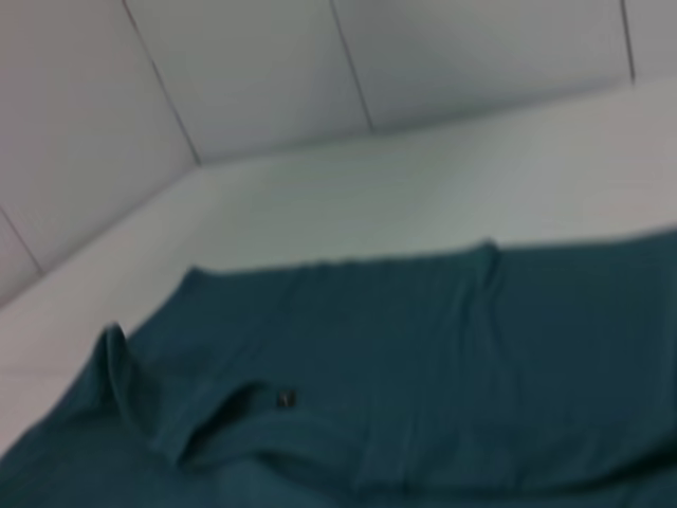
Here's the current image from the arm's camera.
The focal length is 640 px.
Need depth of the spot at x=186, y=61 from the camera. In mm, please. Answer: 1127 mm
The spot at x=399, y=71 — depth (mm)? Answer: 974 mm
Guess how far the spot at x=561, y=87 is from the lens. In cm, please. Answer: 89.5 cm
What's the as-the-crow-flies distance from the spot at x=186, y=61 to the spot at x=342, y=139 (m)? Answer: 0.308 m
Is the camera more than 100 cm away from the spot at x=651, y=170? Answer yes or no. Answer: no
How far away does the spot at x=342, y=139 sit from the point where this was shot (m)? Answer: 1.088 m
